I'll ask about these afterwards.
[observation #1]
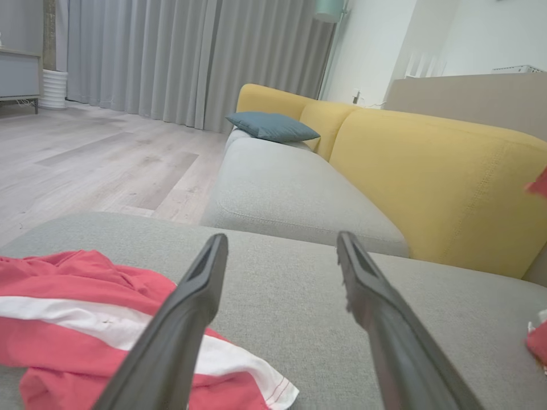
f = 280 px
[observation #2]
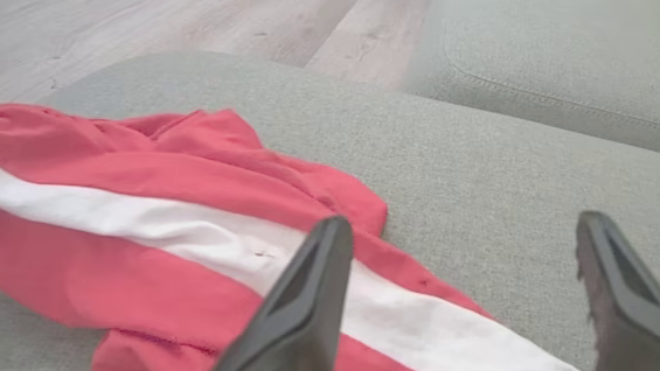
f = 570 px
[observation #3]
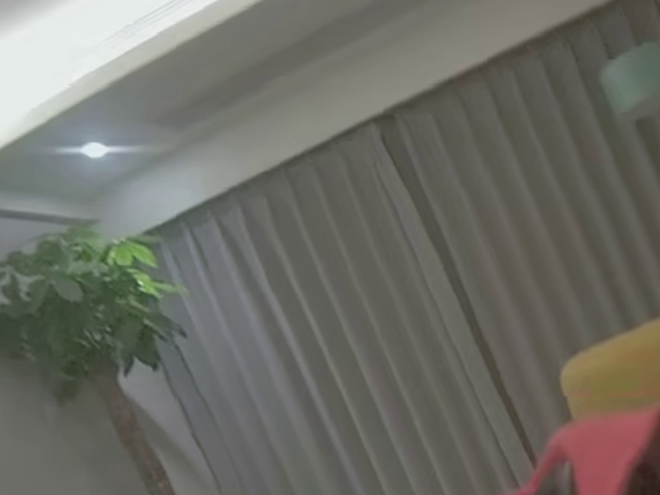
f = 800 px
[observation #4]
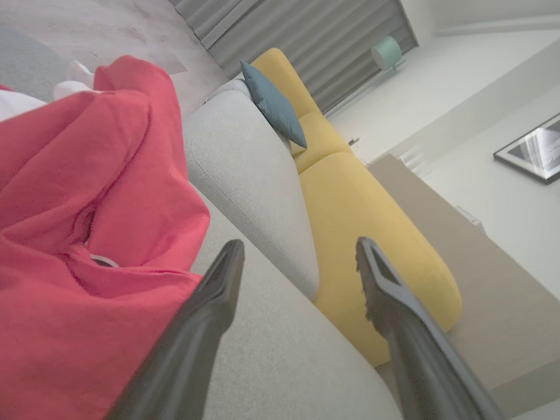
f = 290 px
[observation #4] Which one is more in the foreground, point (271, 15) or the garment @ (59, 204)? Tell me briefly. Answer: The garment @ (59, 204) is closest.
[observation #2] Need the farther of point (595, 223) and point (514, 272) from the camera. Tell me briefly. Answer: Point (514, 272), I'd say.
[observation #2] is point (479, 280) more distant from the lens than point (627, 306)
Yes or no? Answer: Yes
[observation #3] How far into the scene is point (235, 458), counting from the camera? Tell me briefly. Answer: Looks like 443.5 centimeters.
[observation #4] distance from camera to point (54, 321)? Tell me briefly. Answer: Roughly 11.3 centimeters.
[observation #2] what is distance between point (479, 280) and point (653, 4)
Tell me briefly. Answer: That's roughly 91.4 centimeters.
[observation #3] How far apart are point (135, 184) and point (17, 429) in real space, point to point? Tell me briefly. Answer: Best guess: 151.8 centimeters.
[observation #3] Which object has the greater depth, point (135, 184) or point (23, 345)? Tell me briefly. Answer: Point (135, 184) is farther.
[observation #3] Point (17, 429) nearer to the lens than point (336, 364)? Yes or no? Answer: Yes
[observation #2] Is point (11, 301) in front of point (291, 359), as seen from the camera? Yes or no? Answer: No
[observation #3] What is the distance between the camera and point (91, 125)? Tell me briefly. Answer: Depth: 419.7 centimeters.
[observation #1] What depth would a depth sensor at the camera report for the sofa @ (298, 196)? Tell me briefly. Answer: About 78.0 centimeters from the camera.
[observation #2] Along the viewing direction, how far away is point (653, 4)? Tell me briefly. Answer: Somewhere near 93.1 centimeters.
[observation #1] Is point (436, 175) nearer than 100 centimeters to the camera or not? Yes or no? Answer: Yes
